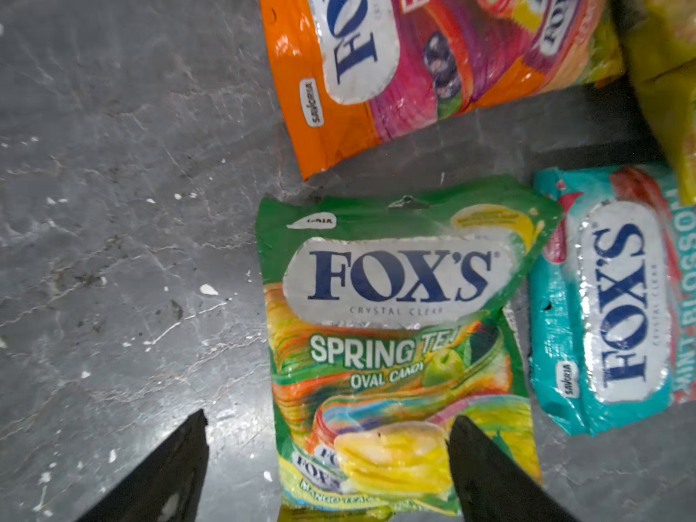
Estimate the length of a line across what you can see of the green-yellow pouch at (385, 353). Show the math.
Actual span: about 11.3 cm
Edges: (271, 364), (517, 342)
Apparent span = sqrt((517 - 271)^2 + (364 - 342)^2) = 247 px
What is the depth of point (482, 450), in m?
0.072
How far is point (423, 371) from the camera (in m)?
0.122
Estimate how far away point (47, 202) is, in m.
0.144
